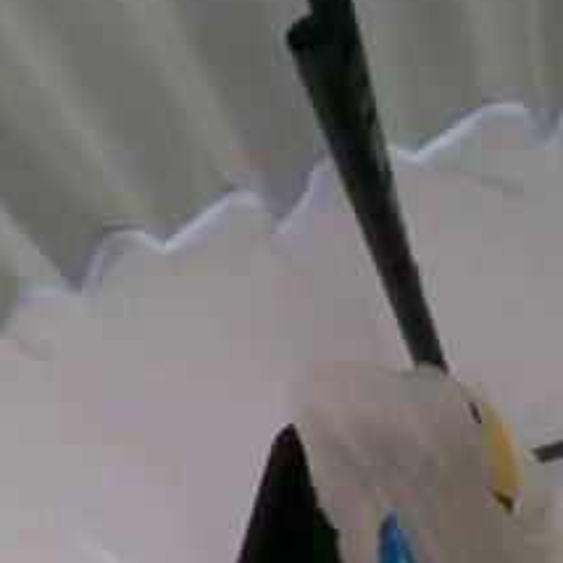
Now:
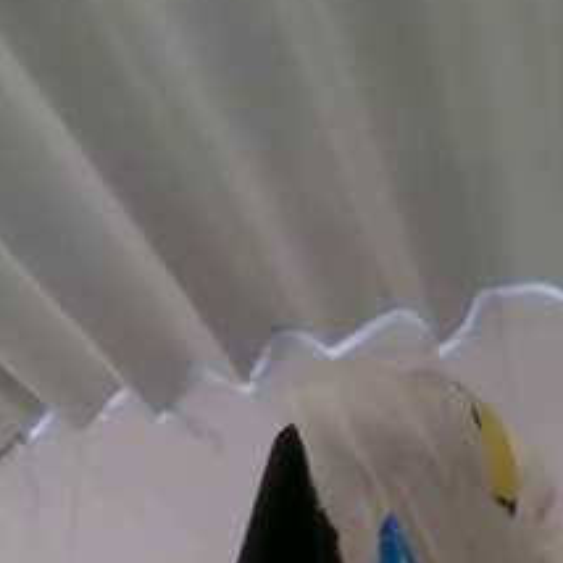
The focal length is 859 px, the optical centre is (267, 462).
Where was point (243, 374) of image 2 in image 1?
[74, 284]
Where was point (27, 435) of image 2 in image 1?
out of view
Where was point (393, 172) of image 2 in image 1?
[188, 17]
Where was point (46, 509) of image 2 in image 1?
out of view
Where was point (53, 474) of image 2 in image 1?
out of view
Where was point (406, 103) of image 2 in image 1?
out of view
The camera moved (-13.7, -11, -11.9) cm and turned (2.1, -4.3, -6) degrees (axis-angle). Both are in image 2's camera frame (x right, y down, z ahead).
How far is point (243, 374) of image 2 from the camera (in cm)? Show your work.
Same point in image 1: (74, 284)
Lens distortion: small
Without the rotation = (74, 284) rotated by (-2.1, 4.3, 6) degrees = (159, 303)
Parallax in x = 159 - 243 = -84 px
Pixels from centre = 159 - 267 = -108 px
Depth = (focal length * move right - pixels from centre * move ahead) / parallax = (859 * (-13.7) - (-108) * (-11.9)) / (-84) = (-11768.3 - 1285.2) / (-84) = -13053.5 / (-84) = 155.4 cm
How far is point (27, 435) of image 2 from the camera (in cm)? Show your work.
Same point in image 1: out of view, so can't triangulate
Estimated depth ≈ 166.1 cm
